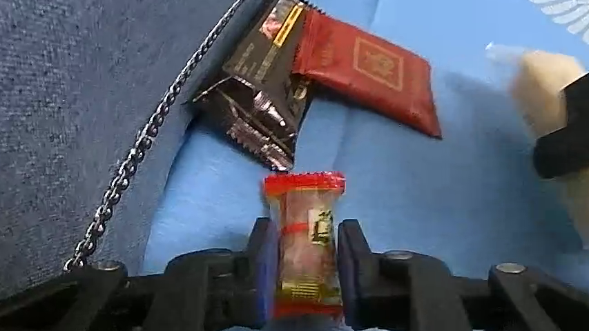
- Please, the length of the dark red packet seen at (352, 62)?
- It's 0.076m long.
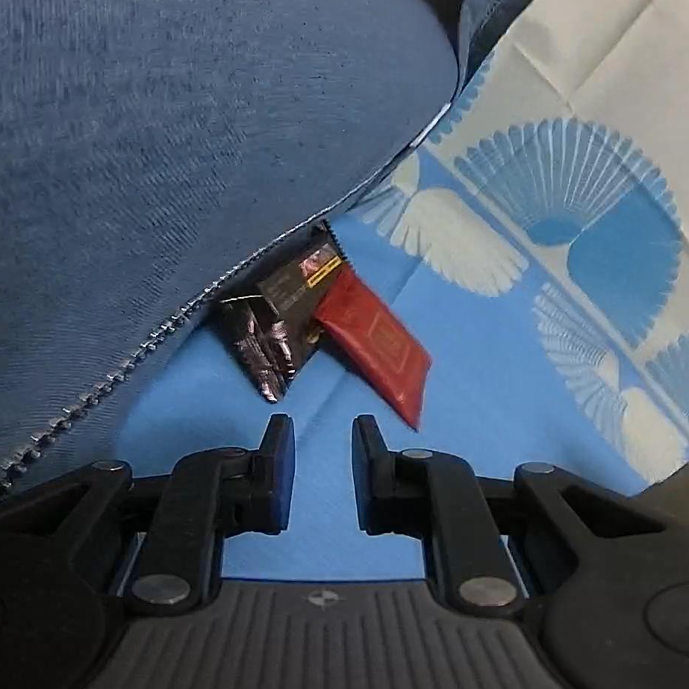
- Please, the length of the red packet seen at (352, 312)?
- It's 0.076m long.
